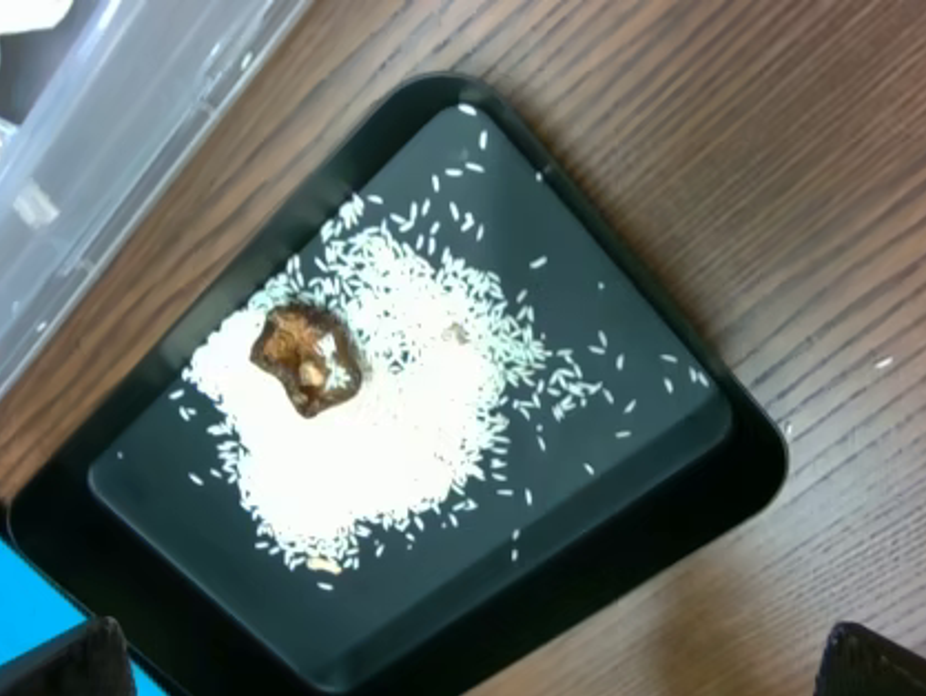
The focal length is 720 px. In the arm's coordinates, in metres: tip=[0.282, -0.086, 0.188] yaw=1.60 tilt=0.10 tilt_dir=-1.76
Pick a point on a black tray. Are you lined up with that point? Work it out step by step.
Black tray: at (315, 666)
Going straight down, the gripper lands at: (524, 288)
Error right in the image ≈ -0.098 m
Error up in the image ≈ -0.197 m
Image right, in the arm's axes = (cos(yaw), sin(yaw)) = (cos(1.60), sin(1.60)) = (-0.029, 1.000)
Image up, in the arm's axes = (-sin(yaw), cos(yaw)) = (-1.000, -0.029)
Move = error right * image right + error up * image up = -0.098 * (-0.029, 1.000) + (-0.197) * (-1.000, -0.029) = (0.200, -0.092) m
Target = tip + move = (0.282, -0.086) + (0.200, -0.092) = (0.482, -0.178) m
Length of the move = sqrt(0.200^2 + (-0.092)^2) = 0.220 m
Lined up (within 0.02 m)? 0.220 >= 0.02, so no
